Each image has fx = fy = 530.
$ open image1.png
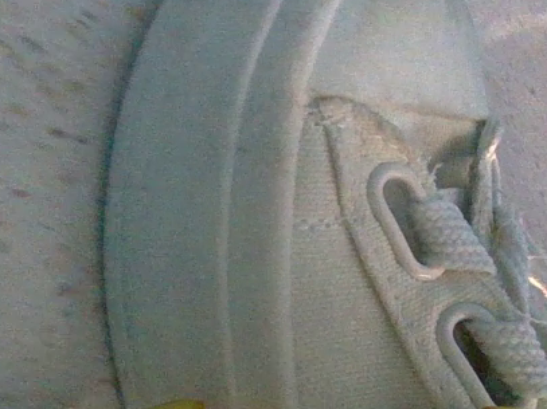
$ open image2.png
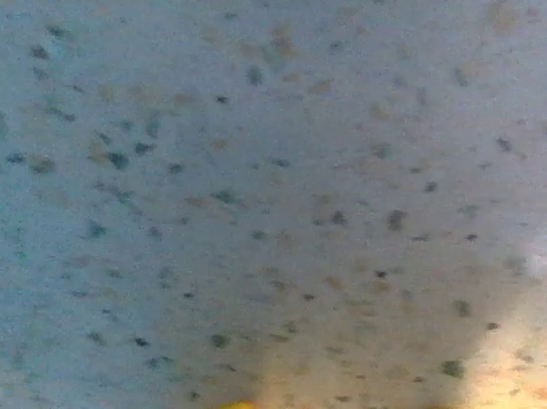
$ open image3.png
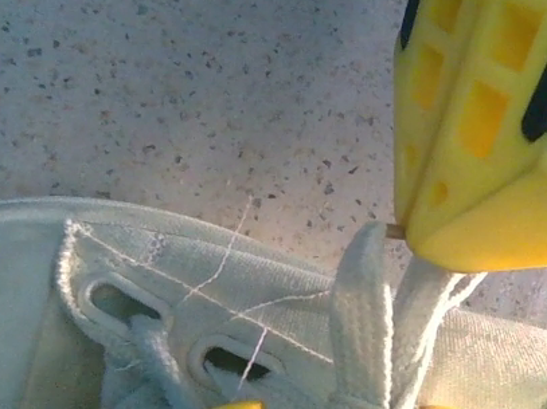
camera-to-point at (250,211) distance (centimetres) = 18.9
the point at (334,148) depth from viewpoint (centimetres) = 19.7
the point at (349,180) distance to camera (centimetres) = 19.5
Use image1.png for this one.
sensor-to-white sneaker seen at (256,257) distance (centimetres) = 9.2
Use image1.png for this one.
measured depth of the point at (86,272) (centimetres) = 10.8
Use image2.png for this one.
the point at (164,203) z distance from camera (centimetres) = 7.8
